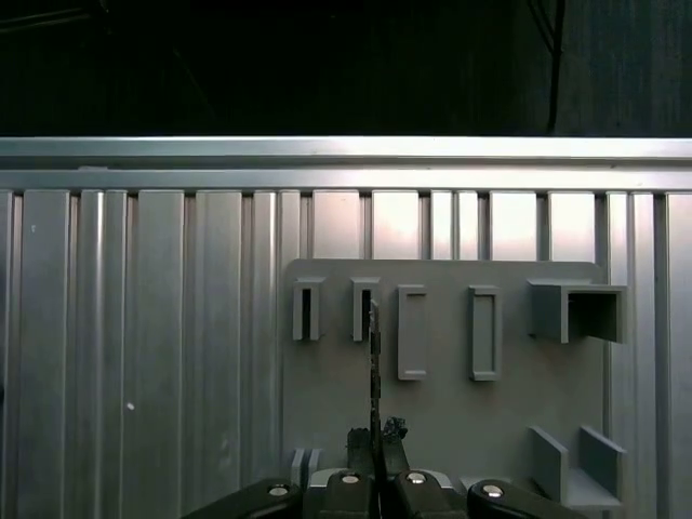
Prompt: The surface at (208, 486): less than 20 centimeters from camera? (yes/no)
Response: no

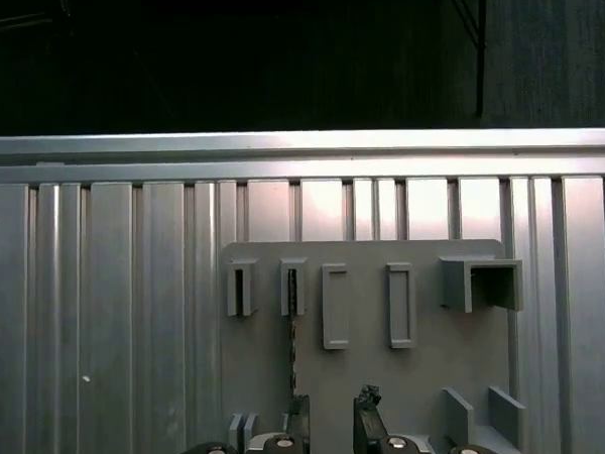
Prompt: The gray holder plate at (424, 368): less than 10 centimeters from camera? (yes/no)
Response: no

